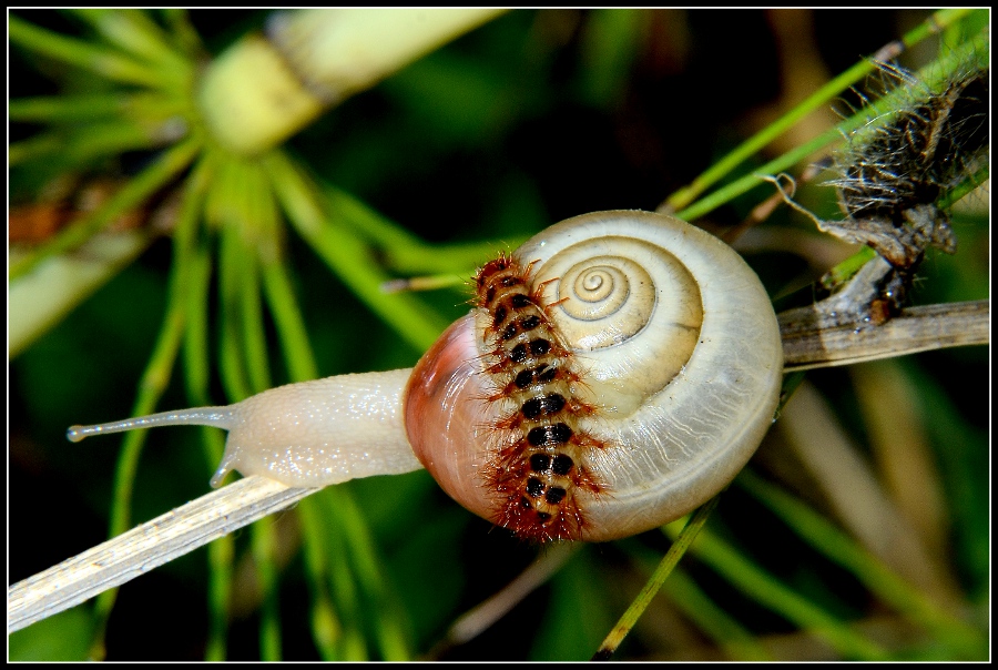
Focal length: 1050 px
the depth at the caterpillar, in centimetres?
3.4

Say the depth of the green plant stem at (136, 439). Report lengths in centimetres.
4.1

How far does pixel (240, 262) lie from the point of view of this shot, in centimetres?
4.9

What is the depth value of the pale dried stem at (273, 494), in centimetres?
3.9

